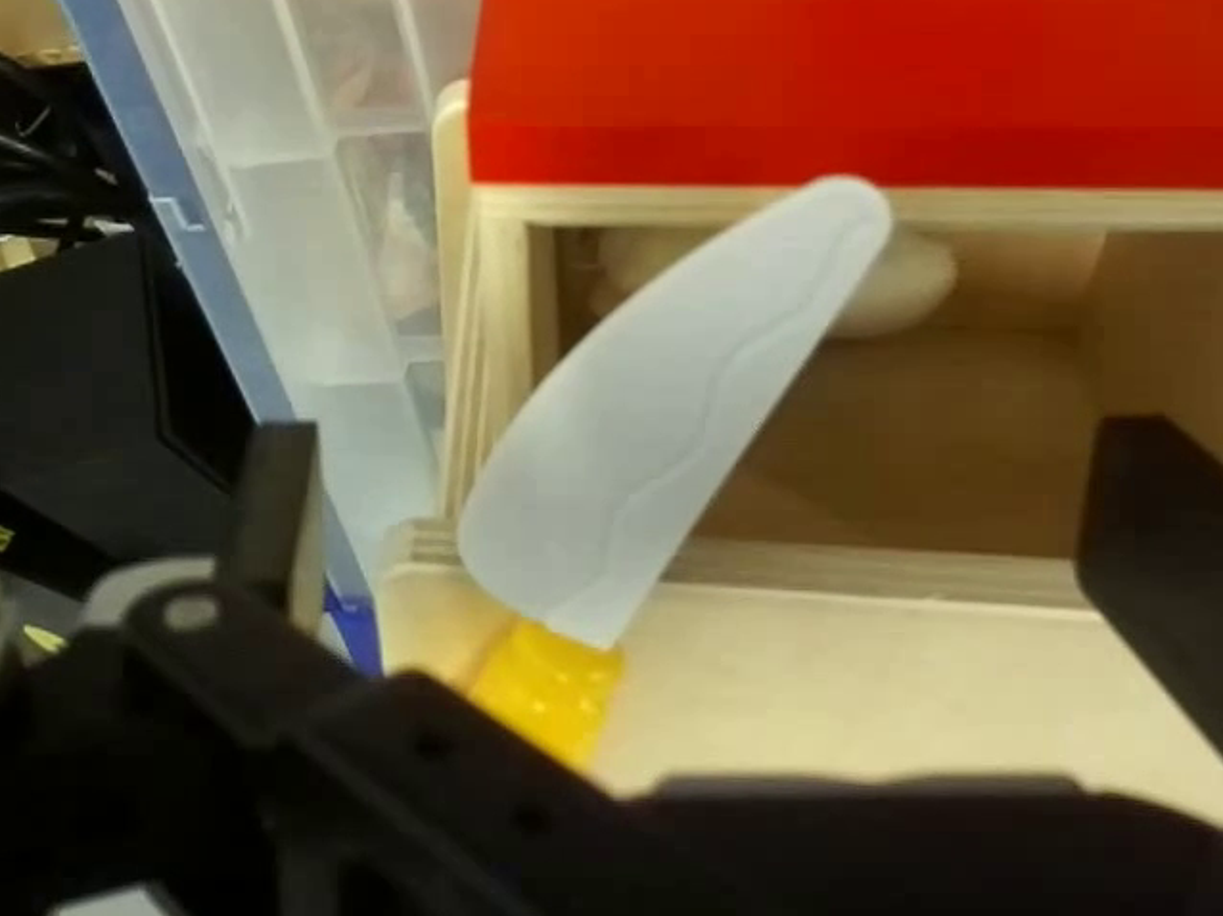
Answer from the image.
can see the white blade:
yes
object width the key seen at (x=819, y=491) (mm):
key not visible
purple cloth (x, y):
not in view
